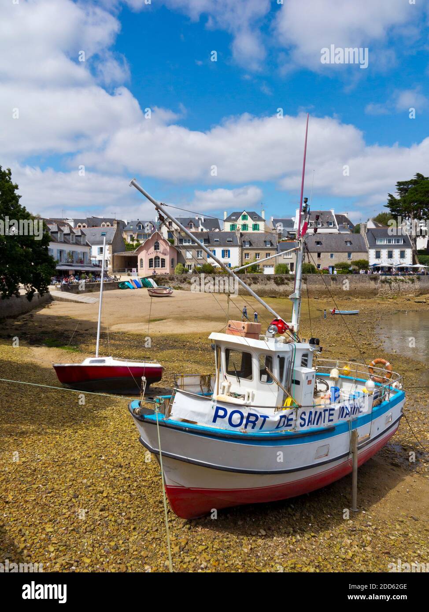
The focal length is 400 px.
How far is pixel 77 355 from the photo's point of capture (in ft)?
79.8

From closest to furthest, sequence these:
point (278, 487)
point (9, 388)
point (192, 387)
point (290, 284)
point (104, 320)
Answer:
point (278, 487)
point (192, 387)
point (9, 388)
point (104, 320)
point (290, 284)

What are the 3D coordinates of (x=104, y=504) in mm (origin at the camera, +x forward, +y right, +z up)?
(9172, -2531, -4581)

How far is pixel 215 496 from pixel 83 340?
72.3ft

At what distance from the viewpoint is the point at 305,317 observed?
4312 centimetres

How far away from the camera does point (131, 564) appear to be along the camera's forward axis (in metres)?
7.58

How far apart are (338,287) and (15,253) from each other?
53.9 meters

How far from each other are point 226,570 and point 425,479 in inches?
290

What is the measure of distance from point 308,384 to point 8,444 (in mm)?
8509

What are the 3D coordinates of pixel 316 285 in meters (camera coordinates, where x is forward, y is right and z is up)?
(67.00, 17.08, 3.52)

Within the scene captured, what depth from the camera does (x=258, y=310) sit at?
4738 centimetres

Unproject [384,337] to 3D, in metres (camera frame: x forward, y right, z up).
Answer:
(34.16, 14.57, -2.74)

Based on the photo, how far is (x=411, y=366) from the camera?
24.8m

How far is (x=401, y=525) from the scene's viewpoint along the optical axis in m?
9.59

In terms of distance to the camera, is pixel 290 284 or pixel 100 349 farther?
pixel 290 284

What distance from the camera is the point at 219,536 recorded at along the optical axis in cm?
880

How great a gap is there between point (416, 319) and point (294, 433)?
42.1 metres

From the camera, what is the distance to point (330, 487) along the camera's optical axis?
446 inches

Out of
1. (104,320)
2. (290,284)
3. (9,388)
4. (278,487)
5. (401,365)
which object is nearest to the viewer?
(278,487)

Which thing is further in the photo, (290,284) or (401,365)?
(290,284)

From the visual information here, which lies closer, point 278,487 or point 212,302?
point 278,487

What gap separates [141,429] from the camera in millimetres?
9172

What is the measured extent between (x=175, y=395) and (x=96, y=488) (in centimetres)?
297
